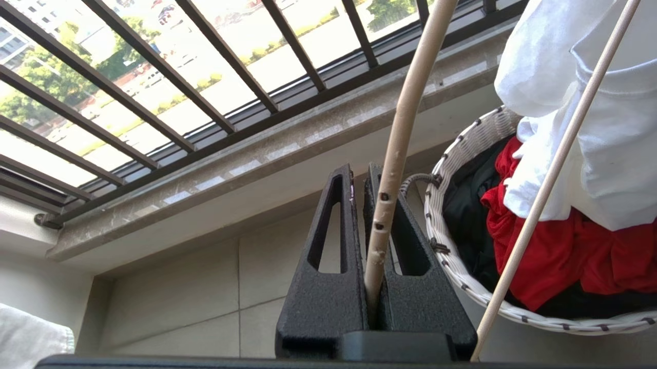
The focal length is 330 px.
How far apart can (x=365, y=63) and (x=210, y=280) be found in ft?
2.696

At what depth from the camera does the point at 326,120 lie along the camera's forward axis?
2.658 feet

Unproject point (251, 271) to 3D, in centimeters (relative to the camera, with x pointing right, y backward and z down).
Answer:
(-24.3, -104.1, 25.8)

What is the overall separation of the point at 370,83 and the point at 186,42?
0.415 metres

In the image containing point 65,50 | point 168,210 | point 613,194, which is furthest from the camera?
point 168,210

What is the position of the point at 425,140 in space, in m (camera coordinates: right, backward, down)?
(0.247, -0.863, -0.126)

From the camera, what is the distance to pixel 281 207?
3.375ft

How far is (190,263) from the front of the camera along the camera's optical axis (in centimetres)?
115.7

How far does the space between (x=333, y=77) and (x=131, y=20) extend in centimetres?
42.5

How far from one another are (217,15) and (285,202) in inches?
20.65

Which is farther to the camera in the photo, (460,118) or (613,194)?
(460,118)

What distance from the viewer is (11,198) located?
1.009 meters

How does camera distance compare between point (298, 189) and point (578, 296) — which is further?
point (298, 189)

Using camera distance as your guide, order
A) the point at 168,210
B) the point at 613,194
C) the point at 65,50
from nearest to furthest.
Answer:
the point at 613,194 → the point at 65,50 → the point at 168,210

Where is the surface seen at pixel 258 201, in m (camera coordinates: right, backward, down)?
(-0.208, -0.976, 0.035)

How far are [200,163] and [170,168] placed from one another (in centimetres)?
8.4

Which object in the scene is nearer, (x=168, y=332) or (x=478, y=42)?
(x=478, y=42)

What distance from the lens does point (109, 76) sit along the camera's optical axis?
0.738m

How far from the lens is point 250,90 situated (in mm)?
818

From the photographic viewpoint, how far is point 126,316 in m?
1.172

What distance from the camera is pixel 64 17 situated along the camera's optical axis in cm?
63.4

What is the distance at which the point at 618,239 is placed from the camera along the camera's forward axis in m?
0.396

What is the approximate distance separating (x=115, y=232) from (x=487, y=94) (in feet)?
3.555
